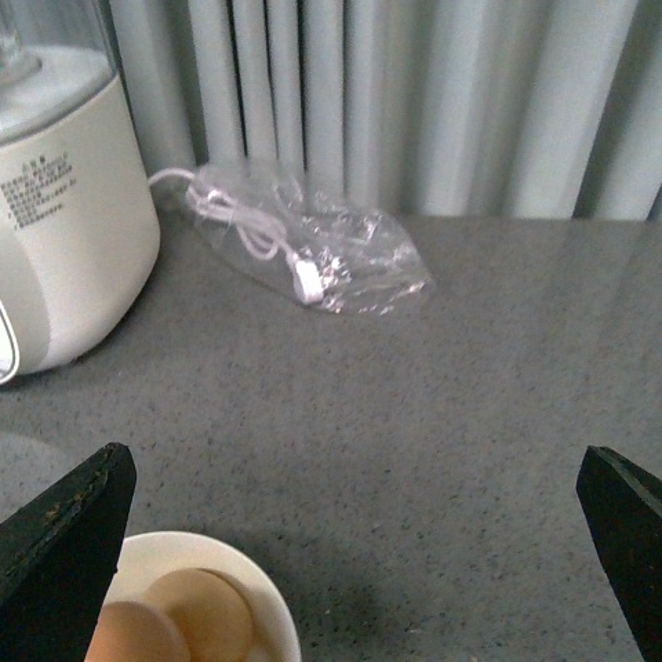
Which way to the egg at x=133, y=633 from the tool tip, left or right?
left

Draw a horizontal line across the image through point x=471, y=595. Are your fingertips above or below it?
The fingertips appear above point x=471, y=595 in the image.

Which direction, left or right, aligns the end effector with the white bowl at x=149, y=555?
Easy: left.

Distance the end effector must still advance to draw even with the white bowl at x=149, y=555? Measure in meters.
0.083 meters from the fingertips.

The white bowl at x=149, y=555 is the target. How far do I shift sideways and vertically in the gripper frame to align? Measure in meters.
You'd move 0.074 meters to the left and 0.131 meters down.

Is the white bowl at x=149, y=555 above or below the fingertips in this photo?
The white bowl at x=149, y=555 appears below the fingertips in the photo.

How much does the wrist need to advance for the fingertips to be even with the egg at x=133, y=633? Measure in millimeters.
The egg at x=133, y=633: 30 millimeters.

